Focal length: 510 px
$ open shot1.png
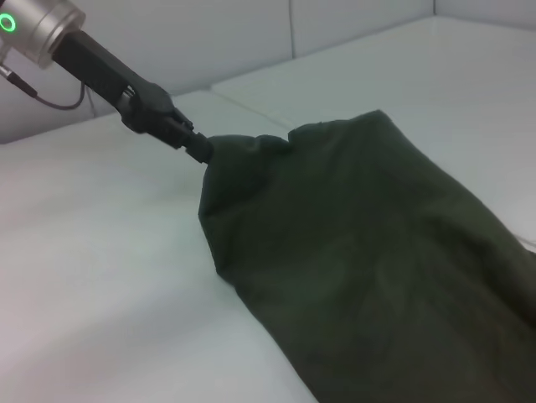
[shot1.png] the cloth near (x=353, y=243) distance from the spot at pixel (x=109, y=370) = 229 mm
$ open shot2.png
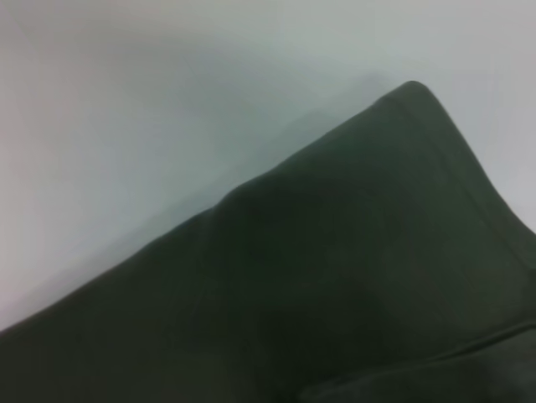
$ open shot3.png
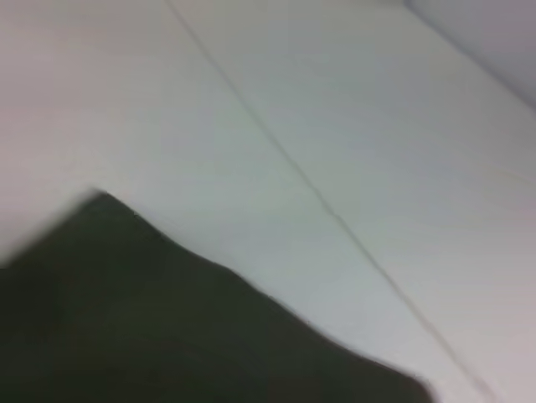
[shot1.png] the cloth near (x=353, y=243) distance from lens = 465 mm
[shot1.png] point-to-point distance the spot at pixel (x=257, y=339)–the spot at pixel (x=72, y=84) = 558 mm
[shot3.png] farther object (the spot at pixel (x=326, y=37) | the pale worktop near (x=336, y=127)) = the spot at pixel (x=326, y=37)
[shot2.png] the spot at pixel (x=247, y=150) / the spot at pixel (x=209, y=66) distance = 45 mm
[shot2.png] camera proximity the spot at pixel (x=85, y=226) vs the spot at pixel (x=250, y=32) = the spot at pixel (x=85, y=226)
